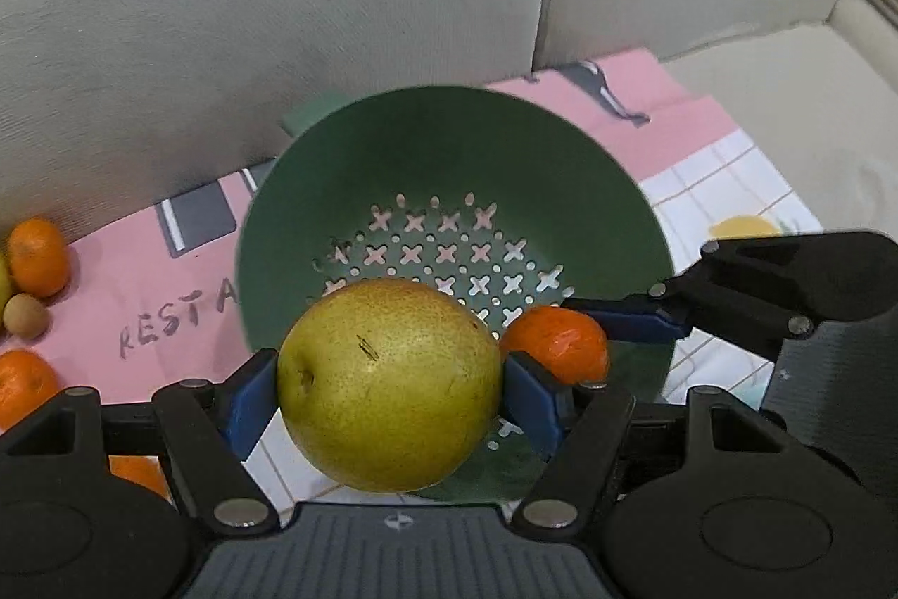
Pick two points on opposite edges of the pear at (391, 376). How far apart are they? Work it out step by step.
Real size ≈ 5.5 cm
Endpoints: (322, 472), (449, 297)
Apparent size = √((449 − 322)² + (472 − 297)²) = 216 px
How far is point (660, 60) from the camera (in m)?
0.48
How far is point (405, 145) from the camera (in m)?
0.26
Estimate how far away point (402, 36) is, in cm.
33.9
